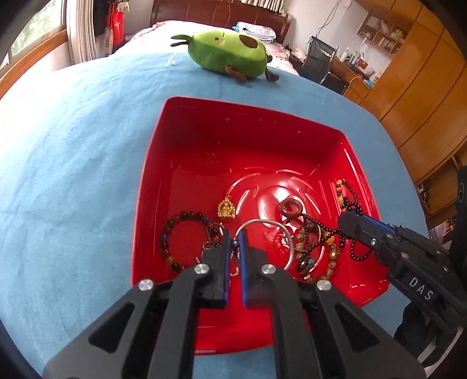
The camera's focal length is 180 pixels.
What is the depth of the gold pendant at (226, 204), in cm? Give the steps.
Physical size ≈ 2.7 cm
Edges: (226, 195), (226, 219)
Size in the image = 219 − 195 = 24 px
Depth = focal length × physical size ÷ size in the image = 180 × 2.7 ÷ 24 = 20.3 cm
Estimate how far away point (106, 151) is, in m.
0.190
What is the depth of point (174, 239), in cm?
16.7
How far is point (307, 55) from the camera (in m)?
1.671
